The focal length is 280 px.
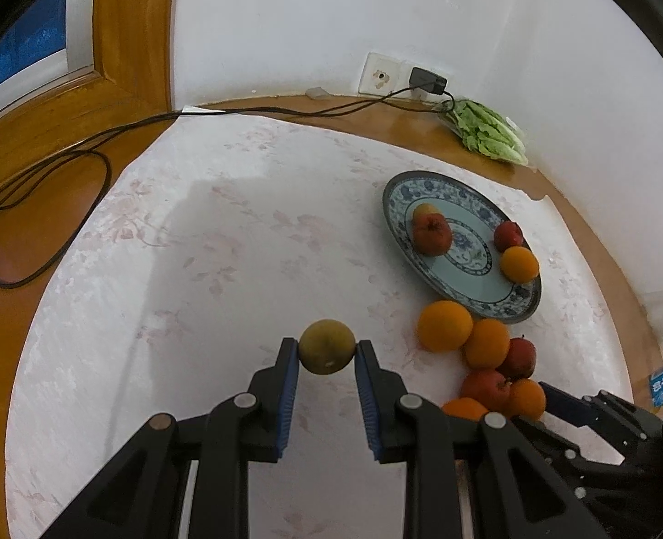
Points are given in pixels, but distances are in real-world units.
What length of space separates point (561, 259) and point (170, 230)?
0.44 m

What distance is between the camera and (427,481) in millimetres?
47

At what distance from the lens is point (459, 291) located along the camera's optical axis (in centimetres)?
19.8

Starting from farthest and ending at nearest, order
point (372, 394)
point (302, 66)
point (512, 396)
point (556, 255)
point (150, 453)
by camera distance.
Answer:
1. point (302, 66)
2. point (556, 255)
3. point (512, 396)
4. point (372, 394)
5. point (150, 453)

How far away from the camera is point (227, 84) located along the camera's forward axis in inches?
12.65

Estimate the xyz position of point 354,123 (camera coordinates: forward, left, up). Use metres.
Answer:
(0.367, -0.035, 0.211)

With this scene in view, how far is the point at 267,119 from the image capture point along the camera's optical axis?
0.31 metres

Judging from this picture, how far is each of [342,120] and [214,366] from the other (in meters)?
0.36

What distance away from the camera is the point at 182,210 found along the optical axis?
0.619 feet

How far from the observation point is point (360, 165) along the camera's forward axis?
0.28m

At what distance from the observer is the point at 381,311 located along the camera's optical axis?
17.8 cm

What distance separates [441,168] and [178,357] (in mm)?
358

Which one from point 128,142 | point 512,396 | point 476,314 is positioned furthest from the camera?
point 128,142

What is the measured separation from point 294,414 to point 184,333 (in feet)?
0.24

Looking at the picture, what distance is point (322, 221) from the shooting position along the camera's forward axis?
21.5 cm

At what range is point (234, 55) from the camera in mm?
290

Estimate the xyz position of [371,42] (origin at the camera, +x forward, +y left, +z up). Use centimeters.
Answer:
(37.3, -7.5, 40.2)

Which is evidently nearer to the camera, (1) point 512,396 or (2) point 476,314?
(1) point 512,396

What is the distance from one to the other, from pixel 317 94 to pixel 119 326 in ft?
1.43

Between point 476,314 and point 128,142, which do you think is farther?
point 128,142

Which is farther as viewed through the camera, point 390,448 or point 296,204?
point 296,204

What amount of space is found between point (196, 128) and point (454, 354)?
0.34m

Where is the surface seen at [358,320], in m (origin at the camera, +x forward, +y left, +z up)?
(0.169, -0.017, -0.031)
